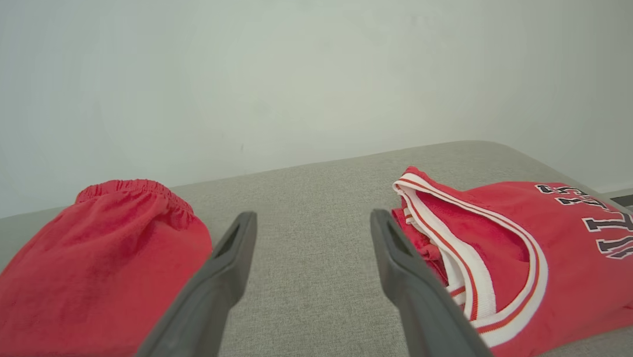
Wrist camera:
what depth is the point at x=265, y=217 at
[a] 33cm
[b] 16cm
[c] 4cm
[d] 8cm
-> a
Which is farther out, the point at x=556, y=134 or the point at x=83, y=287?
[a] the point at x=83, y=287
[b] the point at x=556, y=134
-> b
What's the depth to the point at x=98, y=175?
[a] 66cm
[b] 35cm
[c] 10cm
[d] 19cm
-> a
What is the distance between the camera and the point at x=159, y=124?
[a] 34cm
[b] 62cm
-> b
